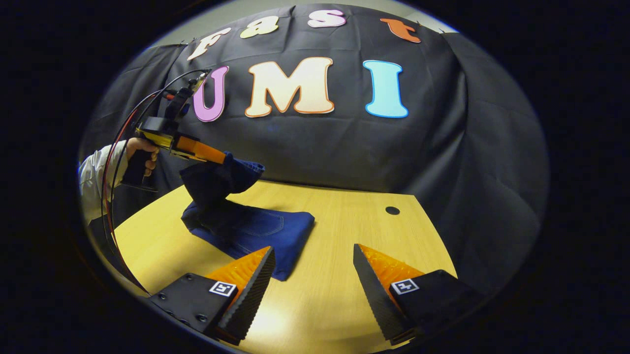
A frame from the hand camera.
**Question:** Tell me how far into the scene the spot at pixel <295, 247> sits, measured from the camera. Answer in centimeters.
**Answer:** Maybe 32.9 cm.

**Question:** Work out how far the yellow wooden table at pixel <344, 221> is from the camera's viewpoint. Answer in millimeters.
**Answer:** About 466 mm from the camera.

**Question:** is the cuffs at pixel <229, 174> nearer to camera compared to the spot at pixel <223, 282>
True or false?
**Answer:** False.

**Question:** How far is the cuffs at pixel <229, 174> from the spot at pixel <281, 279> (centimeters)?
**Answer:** Around 31.0 cm.

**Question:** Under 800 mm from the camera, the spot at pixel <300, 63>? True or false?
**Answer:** True.

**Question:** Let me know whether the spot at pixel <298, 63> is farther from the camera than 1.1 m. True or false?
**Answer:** False.

